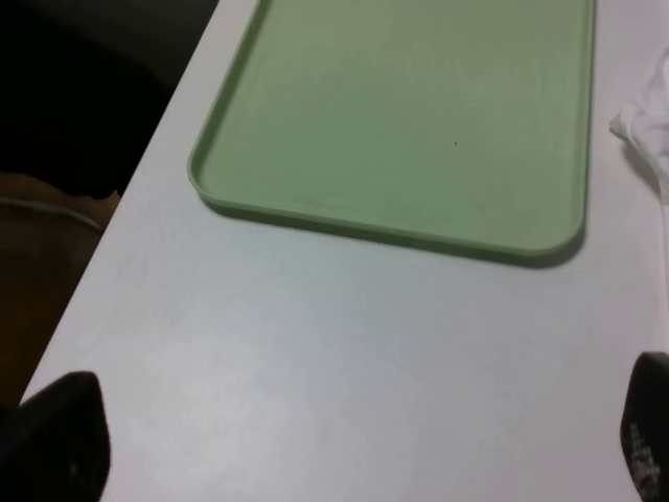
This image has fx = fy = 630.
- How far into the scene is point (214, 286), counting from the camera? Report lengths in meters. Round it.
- 0.37m
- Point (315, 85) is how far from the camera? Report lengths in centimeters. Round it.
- 43cm
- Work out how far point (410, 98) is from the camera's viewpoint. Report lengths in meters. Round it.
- 0.42m
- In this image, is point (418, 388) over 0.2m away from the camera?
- yep
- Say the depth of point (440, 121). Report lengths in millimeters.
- 408mm
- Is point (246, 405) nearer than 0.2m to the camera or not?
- nope
